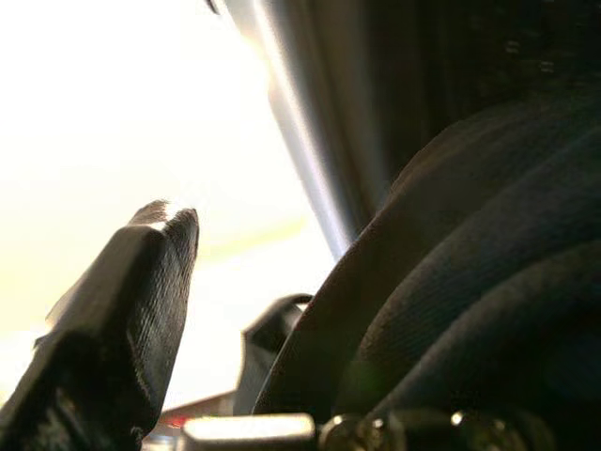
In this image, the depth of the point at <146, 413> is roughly 0.062 meters.
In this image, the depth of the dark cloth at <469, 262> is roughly 0.066 meters.
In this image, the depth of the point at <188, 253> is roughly 0.083 meters.
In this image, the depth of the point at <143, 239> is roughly 0.067 meters.
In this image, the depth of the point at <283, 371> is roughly 0.100 meters.
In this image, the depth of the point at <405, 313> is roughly 0.070 meters.
